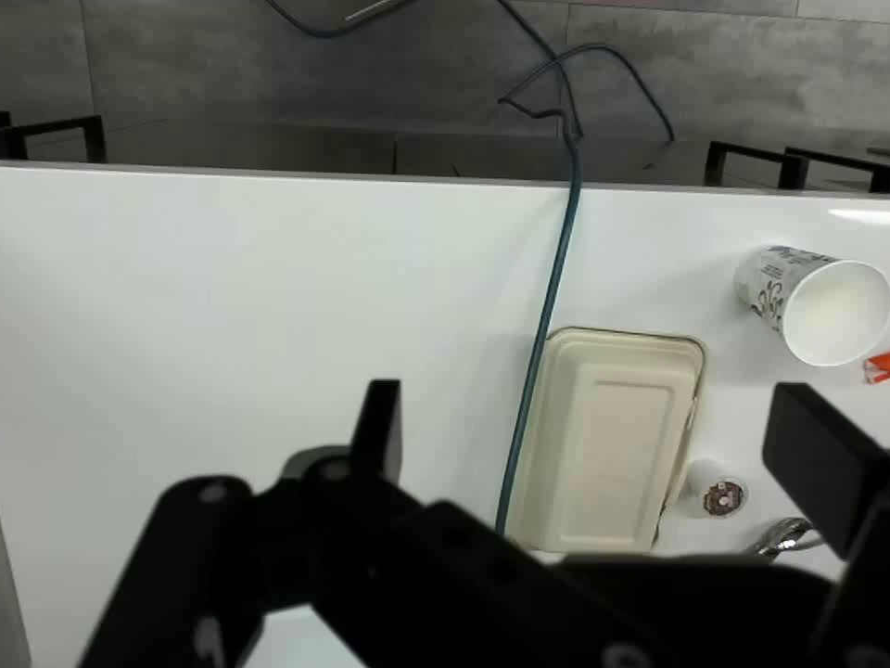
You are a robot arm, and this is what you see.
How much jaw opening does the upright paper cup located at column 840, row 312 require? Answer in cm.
8.4 centimetres
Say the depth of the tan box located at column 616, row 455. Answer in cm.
59.5 centimetres
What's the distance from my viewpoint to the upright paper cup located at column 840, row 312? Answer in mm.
536 millimetres
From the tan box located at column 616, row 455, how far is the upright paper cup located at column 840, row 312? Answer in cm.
21.2 centimetres
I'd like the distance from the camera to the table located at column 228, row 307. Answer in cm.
59.9 centimetres
